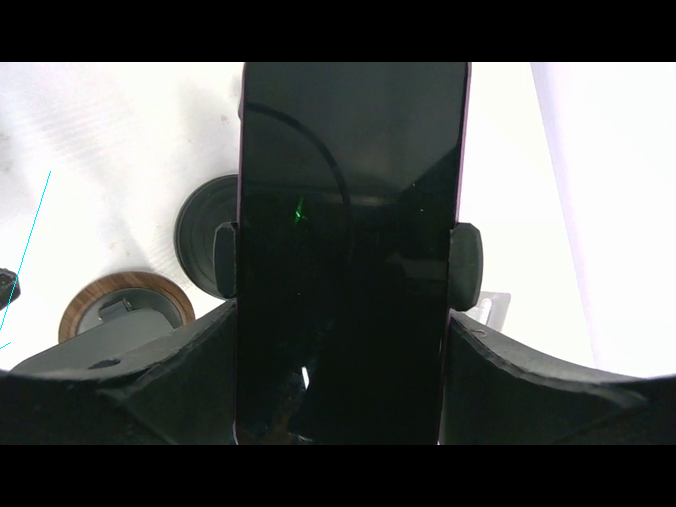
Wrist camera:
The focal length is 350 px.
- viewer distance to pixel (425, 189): 11 centimeters
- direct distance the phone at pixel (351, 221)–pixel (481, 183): 40 centimeters
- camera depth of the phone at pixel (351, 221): 11 centimeters
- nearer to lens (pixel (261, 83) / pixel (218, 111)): Pixel (261, 83)
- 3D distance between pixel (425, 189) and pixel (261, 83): 6 centimeters
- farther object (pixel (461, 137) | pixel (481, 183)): Pixel (481, 183)
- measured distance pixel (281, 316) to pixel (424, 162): 7 centimeters
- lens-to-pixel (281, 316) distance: 11 centimeters
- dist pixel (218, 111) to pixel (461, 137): 25 centimeters
